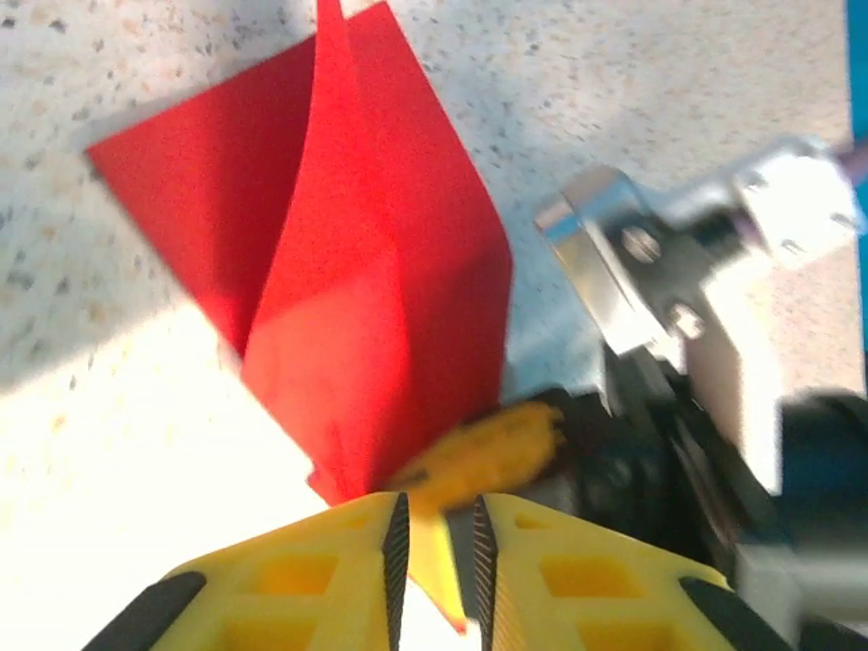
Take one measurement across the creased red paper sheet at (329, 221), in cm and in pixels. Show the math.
Actual span ≈ 12.5 cm
Edges: (236, 77), (458, 421)
Span in the image = sqrt((458 - 236)^2 + (421 - 77)^2) = 409 px
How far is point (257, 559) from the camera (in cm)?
6.6
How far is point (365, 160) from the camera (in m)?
0.15
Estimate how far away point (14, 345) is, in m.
0.11
